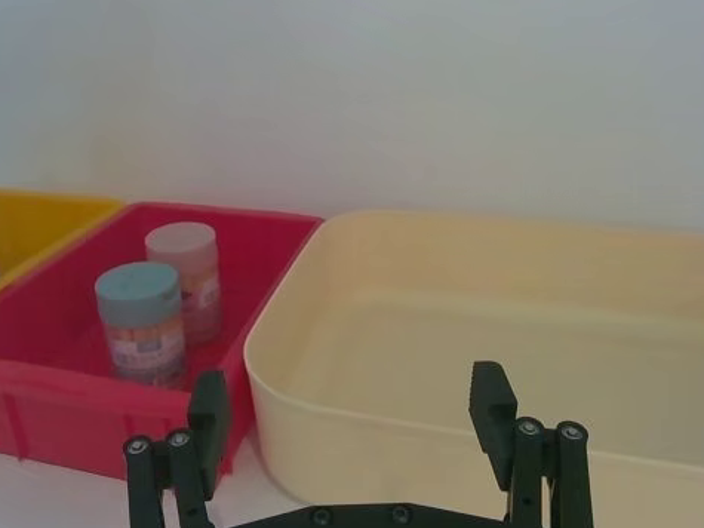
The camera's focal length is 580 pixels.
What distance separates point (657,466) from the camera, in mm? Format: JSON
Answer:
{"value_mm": 229}
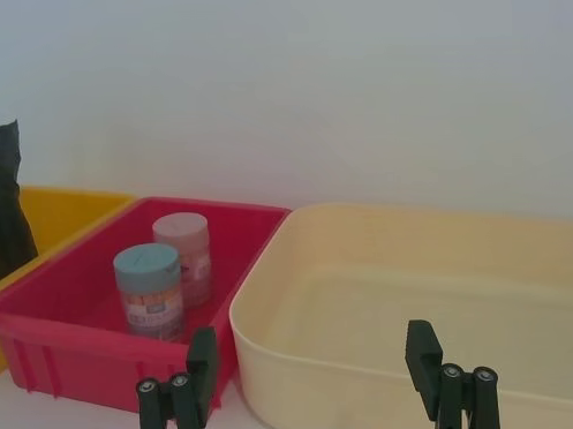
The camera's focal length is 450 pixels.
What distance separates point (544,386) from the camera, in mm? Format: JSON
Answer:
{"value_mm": 324}
